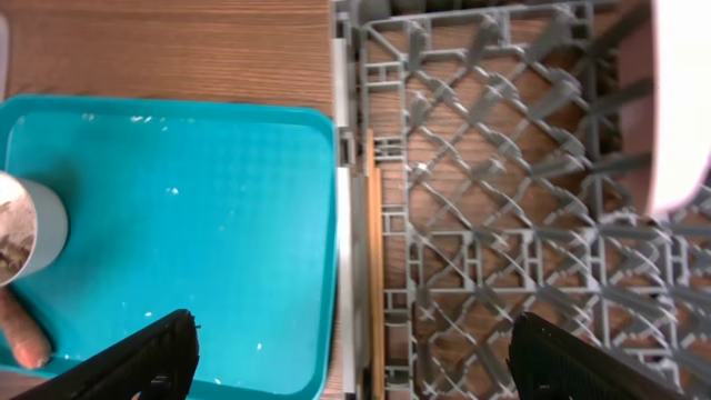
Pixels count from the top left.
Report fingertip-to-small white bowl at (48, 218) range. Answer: 42.0 centimeters from the fingertips.
